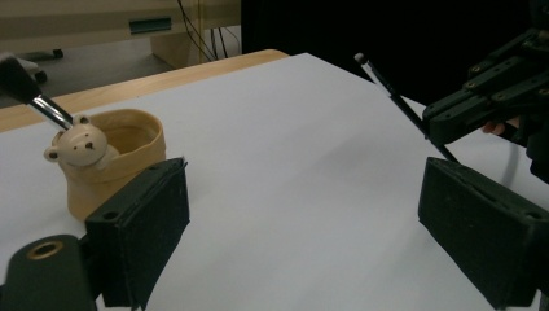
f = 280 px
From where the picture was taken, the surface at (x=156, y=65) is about 1.889 metres away.
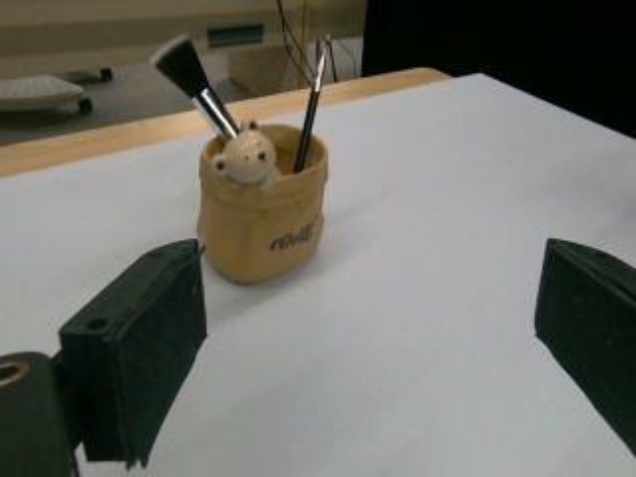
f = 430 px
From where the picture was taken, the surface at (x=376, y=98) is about 0.549 metres away.
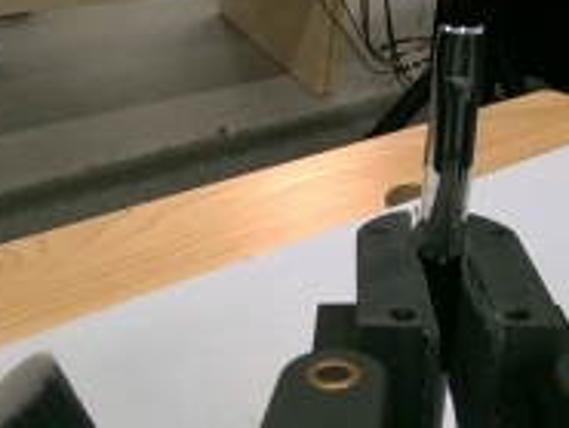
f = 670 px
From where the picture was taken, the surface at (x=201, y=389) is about 0.318 metres away.
